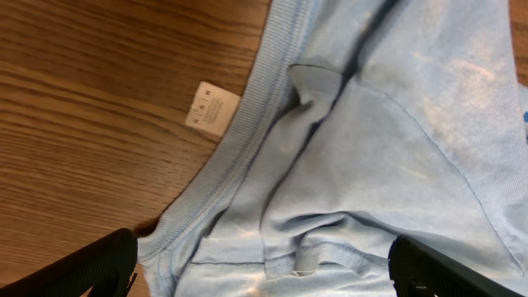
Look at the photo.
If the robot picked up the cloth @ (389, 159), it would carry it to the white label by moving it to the left in the frame.
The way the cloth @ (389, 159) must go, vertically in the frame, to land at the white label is up.
